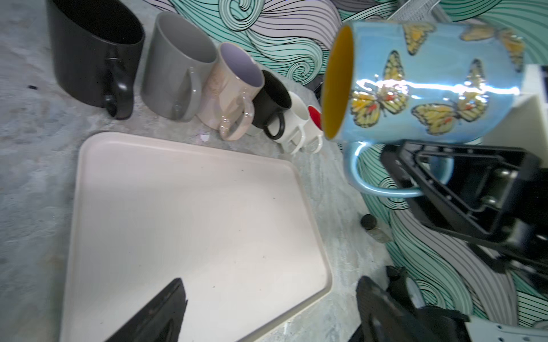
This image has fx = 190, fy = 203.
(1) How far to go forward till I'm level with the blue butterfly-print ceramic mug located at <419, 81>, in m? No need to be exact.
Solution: 0.07 m
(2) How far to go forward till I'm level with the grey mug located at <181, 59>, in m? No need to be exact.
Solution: 0.21 m
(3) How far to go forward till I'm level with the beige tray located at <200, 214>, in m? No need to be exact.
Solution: 0.16 m
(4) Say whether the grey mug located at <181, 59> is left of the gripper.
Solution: yes
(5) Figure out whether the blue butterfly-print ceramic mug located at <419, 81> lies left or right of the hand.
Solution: right
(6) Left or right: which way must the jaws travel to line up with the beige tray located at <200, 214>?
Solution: left
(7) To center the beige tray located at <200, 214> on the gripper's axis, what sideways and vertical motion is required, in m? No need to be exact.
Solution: 0.10 m left and 0.09 m down
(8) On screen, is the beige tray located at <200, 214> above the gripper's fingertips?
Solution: yes
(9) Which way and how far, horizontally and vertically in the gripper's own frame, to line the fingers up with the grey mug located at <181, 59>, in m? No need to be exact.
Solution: 0.11 m left and 0.10 m up
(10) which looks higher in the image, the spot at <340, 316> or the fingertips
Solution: the fingertips
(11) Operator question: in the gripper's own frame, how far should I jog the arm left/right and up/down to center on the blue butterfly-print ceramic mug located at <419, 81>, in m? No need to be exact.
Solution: 0.10 m right and 0.08 m up
